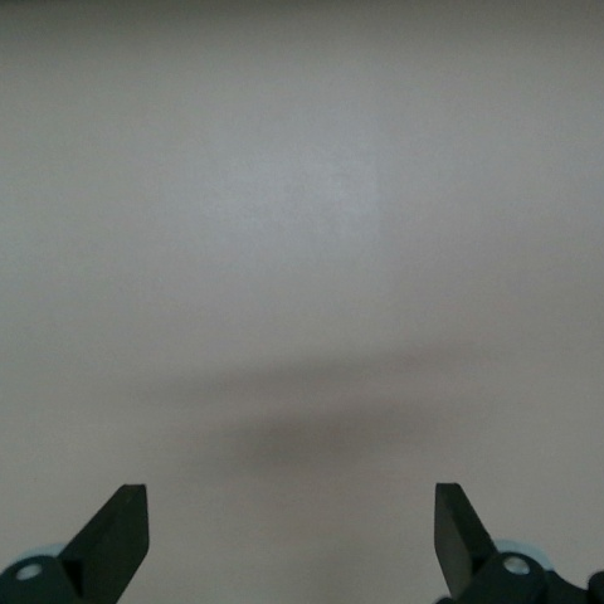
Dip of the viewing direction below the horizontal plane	85°
